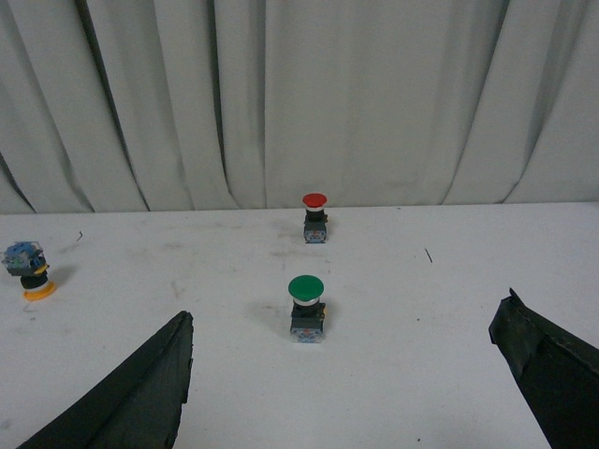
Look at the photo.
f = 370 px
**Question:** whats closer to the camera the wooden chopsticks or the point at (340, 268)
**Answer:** The camera can't see the wooden chopsticks from here.

